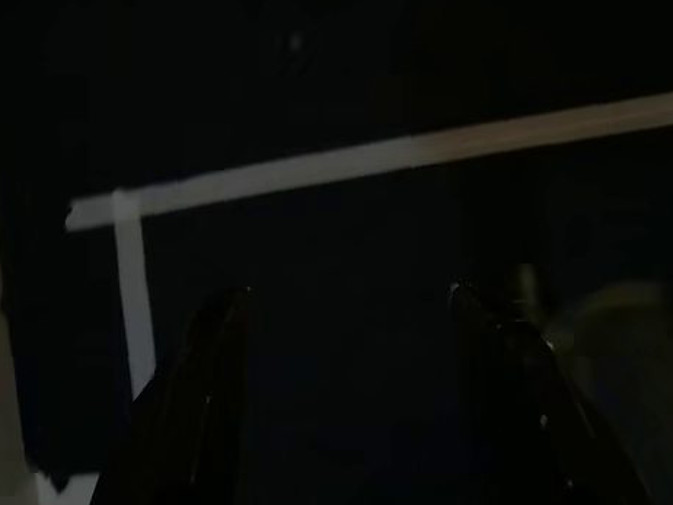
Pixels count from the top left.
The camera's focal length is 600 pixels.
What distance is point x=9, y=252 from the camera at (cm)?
69.2
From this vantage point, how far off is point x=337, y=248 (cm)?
63.9
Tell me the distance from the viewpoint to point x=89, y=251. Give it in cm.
67.8
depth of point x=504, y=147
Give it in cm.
61.3
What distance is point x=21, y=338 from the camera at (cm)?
69.7
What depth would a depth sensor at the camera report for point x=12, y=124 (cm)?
67.7
